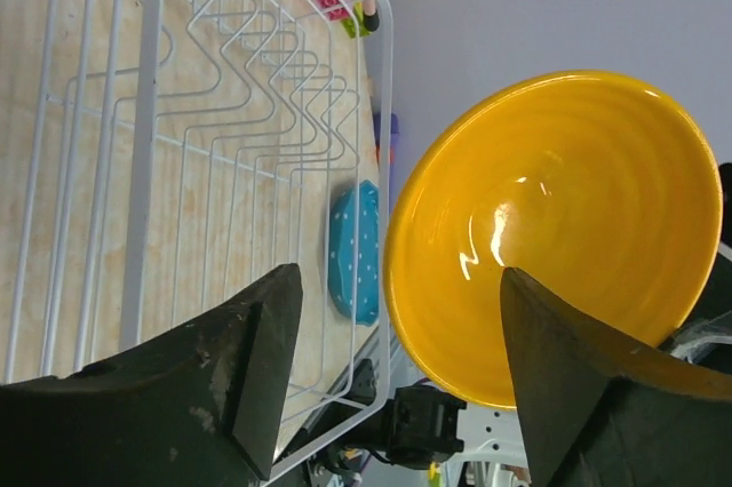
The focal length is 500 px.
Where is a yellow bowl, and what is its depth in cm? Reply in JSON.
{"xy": [562, 186], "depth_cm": 19.1}
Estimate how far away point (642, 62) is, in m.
0.71
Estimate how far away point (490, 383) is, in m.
0.18
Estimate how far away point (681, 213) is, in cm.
17.3
